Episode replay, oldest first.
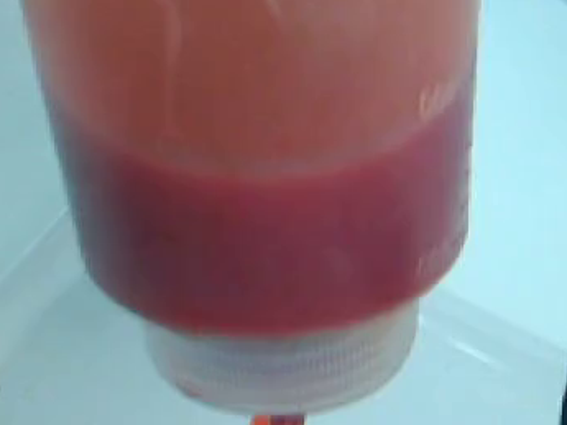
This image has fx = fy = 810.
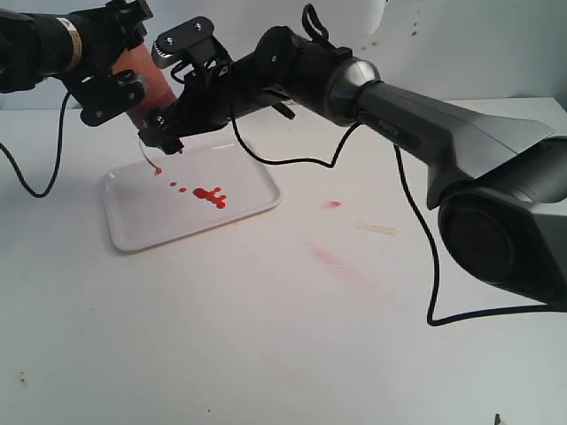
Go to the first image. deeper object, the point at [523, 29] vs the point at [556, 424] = The point at [523, 29]
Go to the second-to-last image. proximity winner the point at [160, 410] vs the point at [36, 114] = The point at [160, 410]
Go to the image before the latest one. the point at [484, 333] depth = 28.3 cm
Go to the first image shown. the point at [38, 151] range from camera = 32.1 cm
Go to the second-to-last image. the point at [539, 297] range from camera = 29.3 cm
